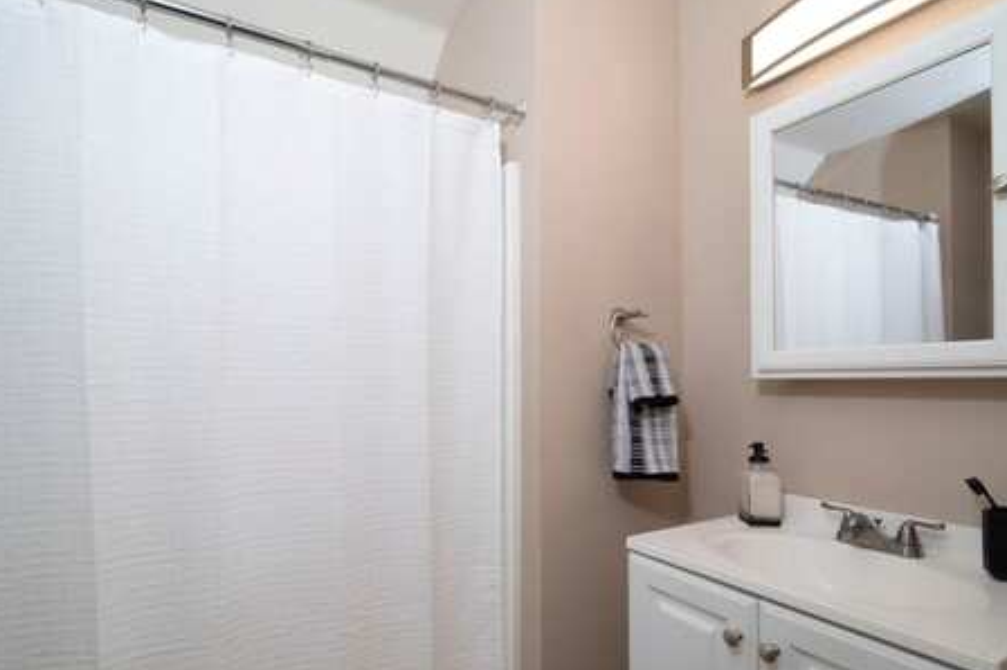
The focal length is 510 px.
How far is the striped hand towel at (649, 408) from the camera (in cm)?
124.4
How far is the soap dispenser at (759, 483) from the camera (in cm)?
118.2
